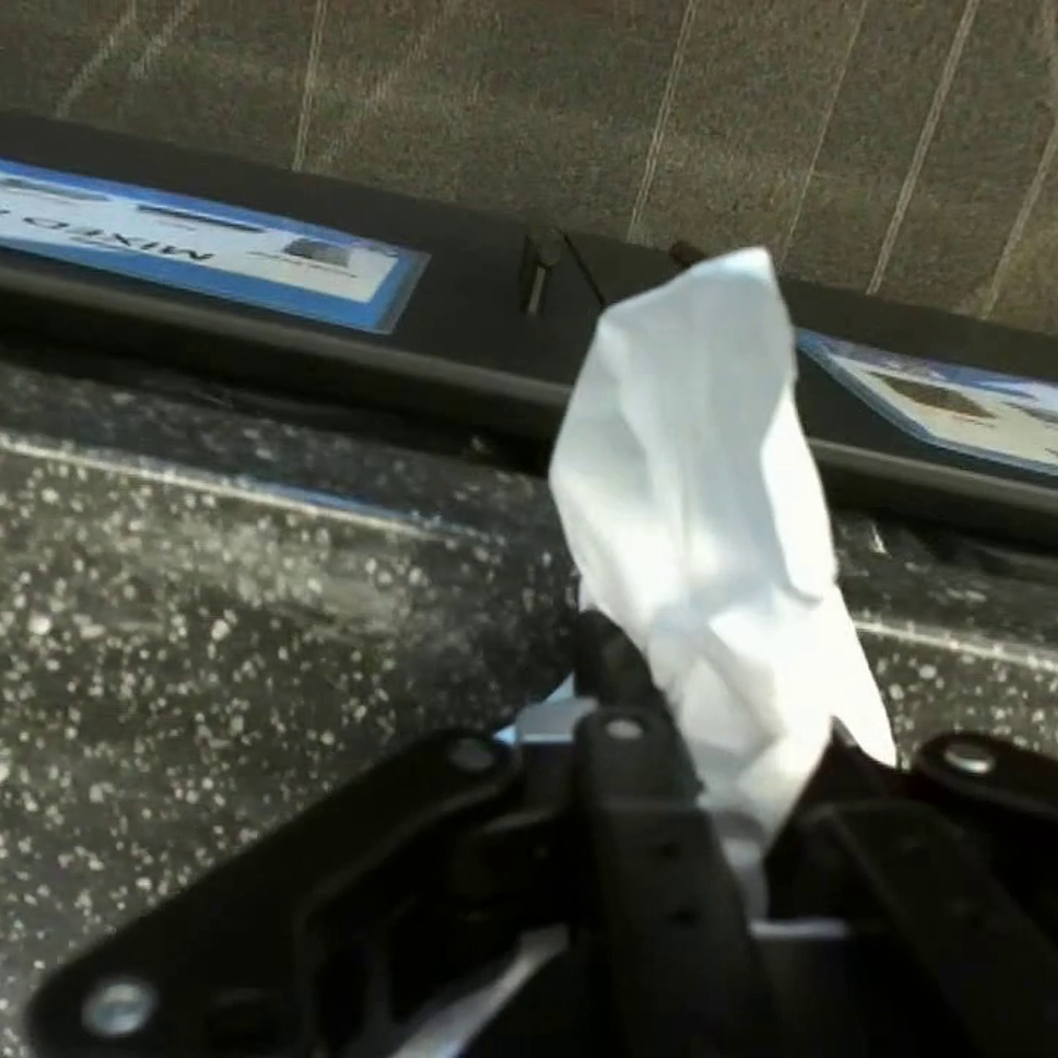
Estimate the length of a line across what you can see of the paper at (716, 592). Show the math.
Actual size ≈ 7.2 cm
Edge pixels: (644, 294), (775, 833)
Size in the image = √((775 - 644)² + (833 - 294)²) = 555 px
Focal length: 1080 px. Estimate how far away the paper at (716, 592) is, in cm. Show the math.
Distance from the camera = focal length · actual size / size in the image = 1080 · 7.2 / 555 = 14.0 cm
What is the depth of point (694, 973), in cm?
8.1
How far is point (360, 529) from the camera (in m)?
0.176
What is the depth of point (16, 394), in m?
0.187
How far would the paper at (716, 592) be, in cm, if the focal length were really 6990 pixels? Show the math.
Distance from the camera = focal length · actual size / size in the image = 6990 · 7.2 / 555 = 90.7 cm
